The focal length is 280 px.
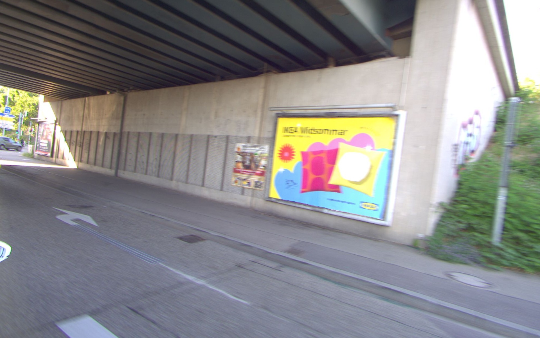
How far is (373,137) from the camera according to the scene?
282 inches

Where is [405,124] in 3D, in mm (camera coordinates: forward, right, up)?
(6798, 3287, 1233)

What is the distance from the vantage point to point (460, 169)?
7721mm

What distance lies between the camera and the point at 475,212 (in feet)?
21.8

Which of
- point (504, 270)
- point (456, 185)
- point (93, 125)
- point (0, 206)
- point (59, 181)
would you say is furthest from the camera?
point (93, 125)

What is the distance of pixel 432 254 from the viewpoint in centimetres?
590

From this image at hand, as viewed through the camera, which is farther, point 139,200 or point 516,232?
point 139,200

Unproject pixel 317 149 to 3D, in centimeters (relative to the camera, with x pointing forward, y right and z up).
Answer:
(809, 135, 75)

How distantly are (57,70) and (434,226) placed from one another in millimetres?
17795

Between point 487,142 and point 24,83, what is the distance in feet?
87.9

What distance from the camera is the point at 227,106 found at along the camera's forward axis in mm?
10529

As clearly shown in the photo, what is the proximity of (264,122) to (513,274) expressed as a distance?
288 inches

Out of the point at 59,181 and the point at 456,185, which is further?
the point at 59,181

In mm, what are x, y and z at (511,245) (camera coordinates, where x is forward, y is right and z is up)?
(5995, 5187, -1435)

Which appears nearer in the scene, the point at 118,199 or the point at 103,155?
the point at 118,199

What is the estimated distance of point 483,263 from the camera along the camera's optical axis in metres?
5.64

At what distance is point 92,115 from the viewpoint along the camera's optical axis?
17477mm

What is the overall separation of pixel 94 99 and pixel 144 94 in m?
5.82

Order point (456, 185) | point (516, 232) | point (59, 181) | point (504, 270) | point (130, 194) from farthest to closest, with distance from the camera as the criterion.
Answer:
point (59, 181) > point (130, 194) > point (456, 185) > point (516, 232) > point (504, 270)

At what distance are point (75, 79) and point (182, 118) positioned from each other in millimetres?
8543

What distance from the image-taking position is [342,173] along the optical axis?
24.9 ft

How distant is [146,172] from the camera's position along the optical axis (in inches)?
530

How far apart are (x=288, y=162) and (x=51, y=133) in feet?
71.5
